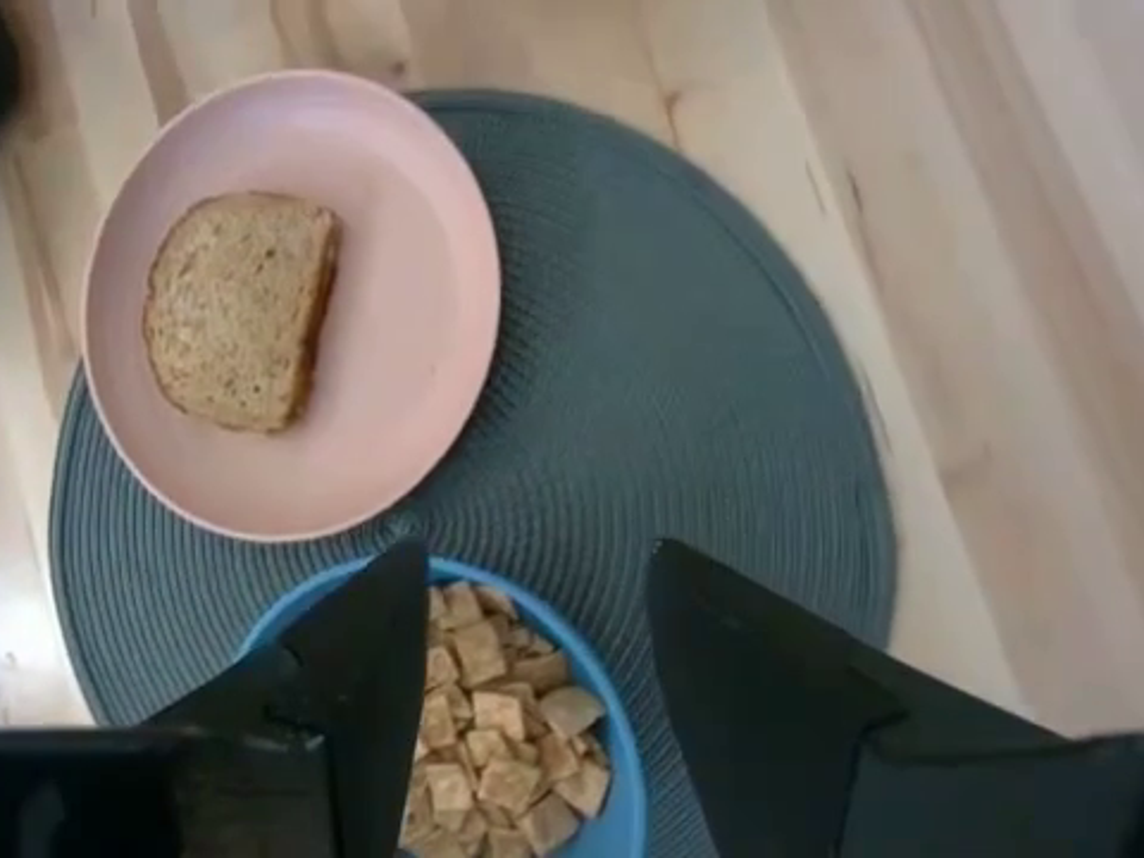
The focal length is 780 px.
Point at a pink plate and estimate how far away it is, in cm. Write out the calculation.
Position in the image: (311, 134)
Opposite edges: (291, 72), (291, 537)
Span in the image = 537 − 72 = 465 px
Physical span ≈ 19.4 cm
Depth = focal length × physical span / span in the image = 780 × 19.4 / 465 = 32.5 cm
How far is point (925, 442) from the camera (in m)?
0.27
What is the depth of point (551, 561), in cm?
31.0
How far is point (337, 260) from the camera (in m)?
0.33
